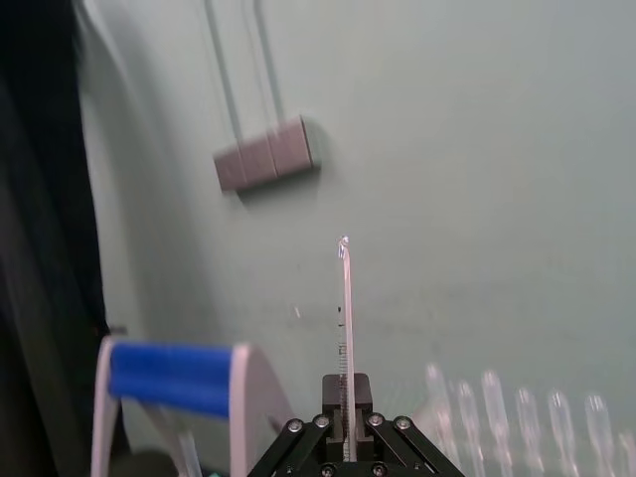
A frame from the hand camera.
the point at (588, 47) depth (from camera) - 485 mm.
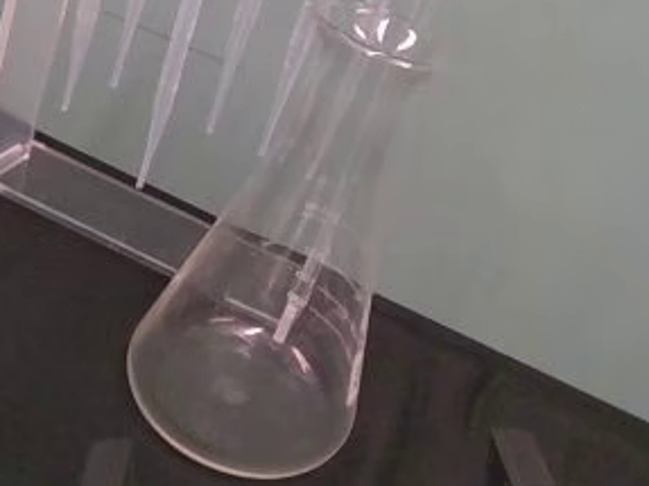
the point at (127, 233) depth (from camera) - 388 mm.
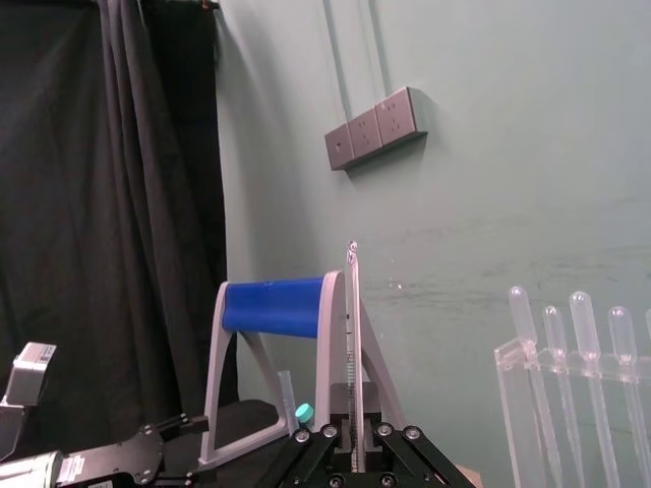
the point at (129, 118) depth (from camera) - 1055 mm.
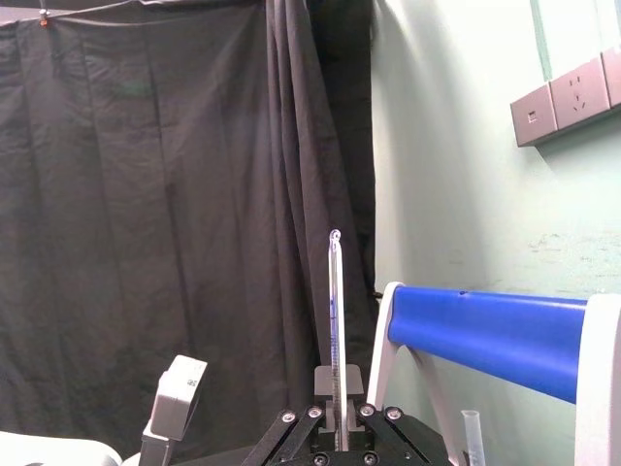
the point at (228, 190) depth (from camera) - 1183 mm.
